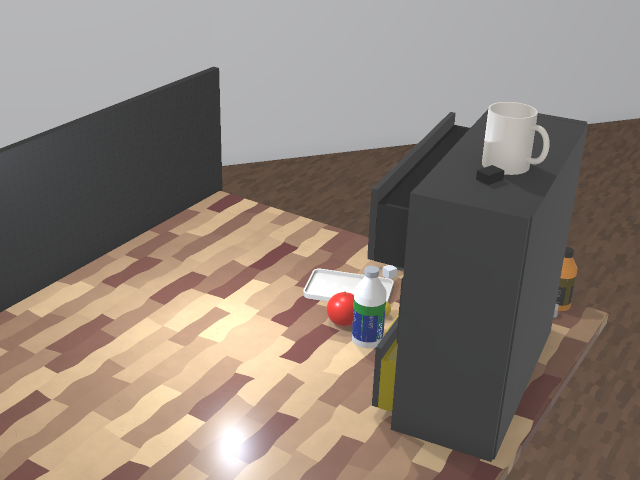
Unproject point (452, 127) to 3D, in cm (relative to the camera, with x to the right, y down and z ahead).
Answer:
(27.4, -23.3, 184.4)

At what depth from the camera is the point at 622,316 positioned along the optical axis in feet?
12.47

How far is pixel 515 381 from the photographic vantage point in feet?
5.37

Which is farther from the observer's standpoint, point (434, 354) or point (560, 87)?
point (560, 87)

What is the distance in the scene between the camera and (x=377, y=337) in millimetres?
1908

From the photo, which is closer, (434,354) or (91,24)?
(434,354)

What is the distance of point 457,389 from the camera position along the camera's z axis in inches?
62.03

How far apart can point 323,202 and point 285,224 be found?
2.29 meters

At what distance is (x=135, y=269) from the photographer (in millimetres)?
2180

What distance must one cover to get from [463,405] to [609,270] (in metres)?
2.79

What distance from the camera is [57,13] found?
4.40m

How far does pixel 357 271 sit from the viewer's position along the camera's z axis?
2.20 meters

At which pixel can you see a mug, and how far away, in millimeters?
(512, 137), 1493 millimeters

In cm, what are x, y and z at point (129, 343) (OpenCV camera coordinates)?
(-40.7, 22.1, 190.6)

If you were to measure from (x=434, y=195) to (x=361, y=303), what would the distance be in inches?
18.97

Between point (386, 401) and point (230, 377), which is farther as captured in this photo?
point (230, 377)

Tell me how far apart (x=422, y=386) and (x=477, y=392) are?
0.336 feet

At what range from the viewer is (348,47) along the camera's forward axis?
5012mm

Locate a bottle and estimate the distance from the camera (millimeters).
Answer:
(369, 310), 1869 millimeters
